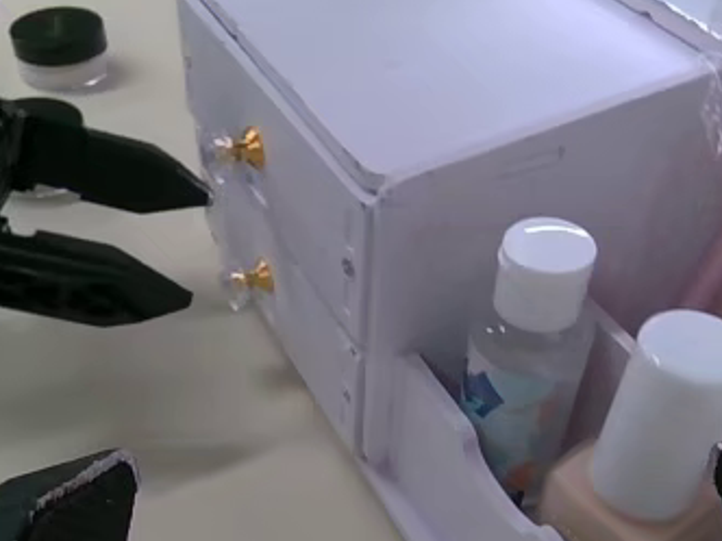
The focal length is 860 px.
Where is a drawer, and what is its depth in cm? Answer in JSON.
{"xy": [309, 198], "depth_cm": 24.7}
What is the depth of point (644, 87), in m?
0.235
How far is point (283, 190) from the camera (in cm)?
26.5
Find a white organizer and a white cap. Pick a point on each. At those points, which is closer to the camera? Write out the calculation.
White organizer: pixel (444, 87), depth ~ 24.6 cm
White cap: pixel (690, 372), depth ~ 17.3 cm
Depths: 17.3 < 24.6
Closer to the camera: white cap
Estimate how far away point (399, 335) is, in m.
0.248
